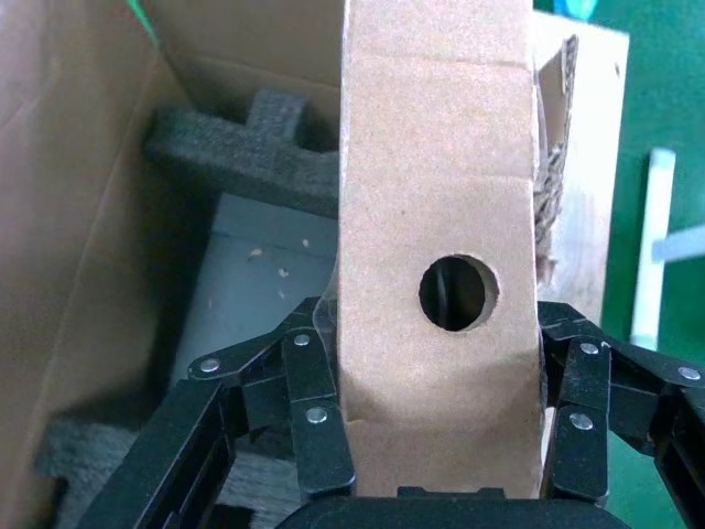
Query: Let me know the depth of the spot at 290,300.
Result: 49.0 centimetres
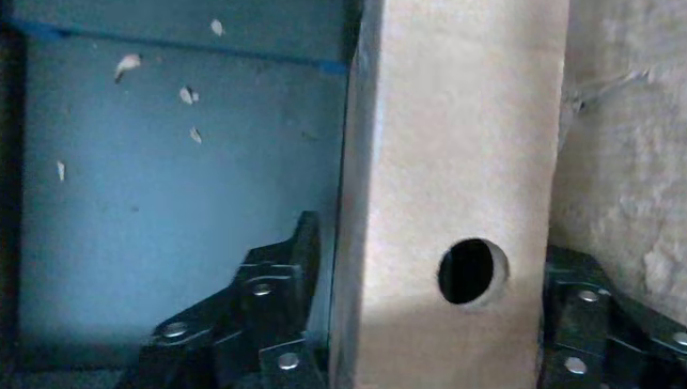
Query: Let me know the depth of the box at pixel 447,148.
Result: 11.3 centimetres
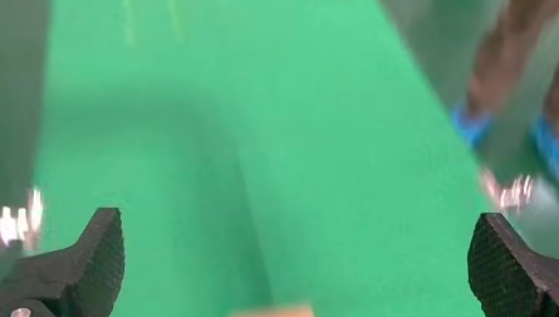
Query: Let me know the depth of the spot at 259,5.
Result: 95.4 centimetres
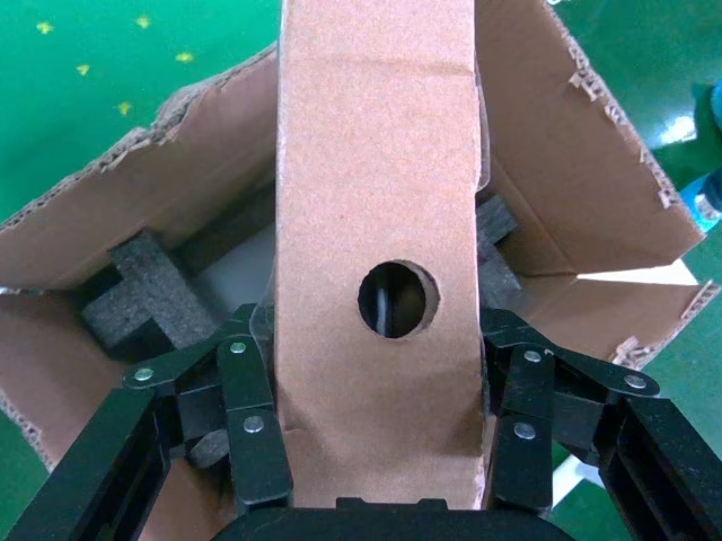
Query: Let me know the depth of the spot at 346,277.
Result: 11.7 centimetres
